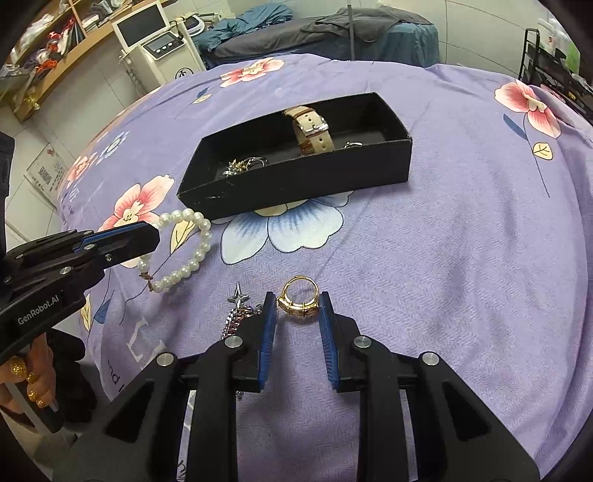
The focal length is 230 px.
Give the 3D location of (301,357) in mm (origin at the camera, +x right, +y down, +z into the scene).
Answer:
(3, 67, 118)

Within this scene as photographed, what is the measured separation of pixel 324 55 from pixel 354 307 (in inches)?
39.73

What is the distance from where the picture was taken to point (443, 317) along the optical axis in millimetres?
102

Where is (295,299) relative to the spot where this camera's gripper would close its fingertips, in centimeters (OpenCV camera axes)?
(-0.1, 0.1, 1.2)

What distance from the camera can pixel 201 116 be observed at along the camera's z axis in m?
0.35

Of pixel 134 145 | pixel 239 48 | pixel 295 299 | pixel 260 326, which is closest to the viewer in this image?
pixel 260 326

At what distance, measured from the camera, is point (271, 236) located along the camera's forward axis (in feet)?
0.57

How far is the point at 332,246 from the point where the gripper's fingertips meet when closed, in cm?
4.8

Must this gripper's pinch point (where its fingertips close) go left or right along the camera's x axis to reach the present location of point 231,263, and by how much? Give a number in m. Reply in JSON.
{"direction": "left", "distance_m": 0.050}

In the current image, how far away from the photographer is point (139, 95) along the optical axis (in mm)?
1019

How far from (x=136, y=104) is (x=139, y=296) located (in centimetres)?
95.6

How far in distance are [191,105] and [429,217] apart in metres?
0.51

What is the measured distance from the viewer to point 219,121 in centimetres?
31.7

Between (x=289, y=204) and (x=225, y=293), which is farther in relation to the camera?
(x=289, y=204)

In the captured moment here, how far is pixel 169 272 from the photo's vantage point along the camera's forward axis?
18.1 centimetres

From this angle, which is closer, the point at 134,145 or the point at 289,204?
the point at 289,204

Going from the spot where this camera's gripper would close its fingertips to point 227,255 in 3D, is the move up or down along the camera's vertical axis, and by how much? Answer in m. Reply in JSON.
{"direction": "up", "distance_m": 0.024}

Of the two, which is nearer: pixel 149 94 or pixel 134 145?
pixel 134 145

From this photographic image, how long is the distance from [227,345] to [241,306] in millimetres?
73

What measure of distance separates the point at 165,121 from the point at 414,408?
1.887 feet

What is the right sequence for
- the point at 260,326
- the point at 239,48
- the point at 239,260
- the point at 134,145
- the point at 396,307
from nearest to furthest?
the point at 260,326, the point at 396,307, the point at 239,260, the point at 134,145, the point at 239,48

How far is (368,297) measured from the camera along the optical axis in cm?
12.6

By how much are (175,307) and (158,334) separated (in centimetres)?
2.9

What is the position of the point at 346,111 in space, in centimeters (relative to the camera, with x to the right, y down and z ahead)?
(5.2, -13.2, 20.4)

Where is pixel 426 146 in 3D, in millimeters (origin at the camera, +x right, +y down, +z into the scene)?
(126, -90, 179)

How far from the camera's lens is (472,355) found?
84 mm

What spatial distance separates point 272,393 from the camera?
0.11m
